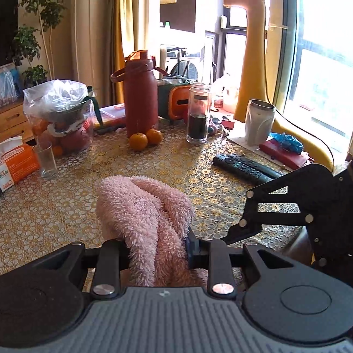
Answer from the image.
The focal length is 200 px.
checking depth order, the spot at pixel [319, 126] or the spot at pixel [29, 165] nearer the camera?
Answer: spot at pixel [29, 165]
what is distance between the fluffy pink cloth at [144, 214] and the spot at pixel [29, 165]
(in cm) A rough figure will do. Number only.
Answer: 48
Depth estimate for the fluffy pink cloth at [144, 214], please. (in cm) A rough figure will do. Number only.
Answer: 11
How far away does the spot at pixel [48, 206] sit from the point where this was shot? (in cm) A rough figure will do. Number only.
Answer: 36
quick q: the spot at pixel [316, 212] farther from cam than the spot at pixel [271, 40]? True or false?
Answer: false
